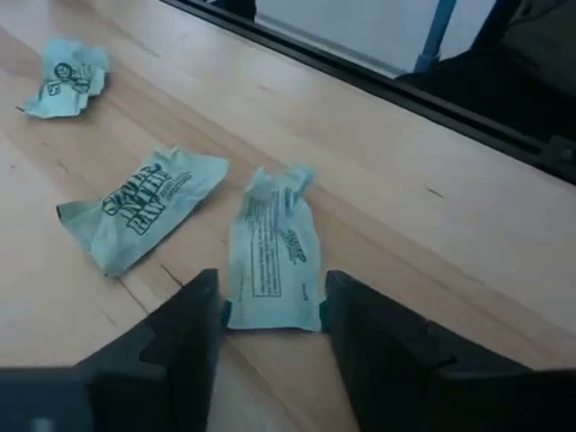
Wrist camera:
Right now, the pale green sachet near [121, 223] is 0.05 m from the gripper tips.
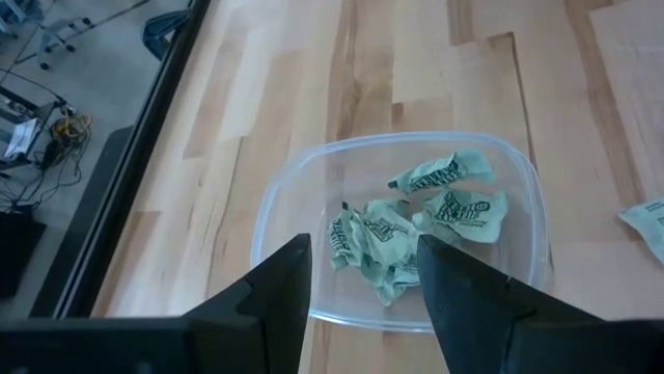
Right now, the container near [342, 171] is 0.14 m from the gripper tips.
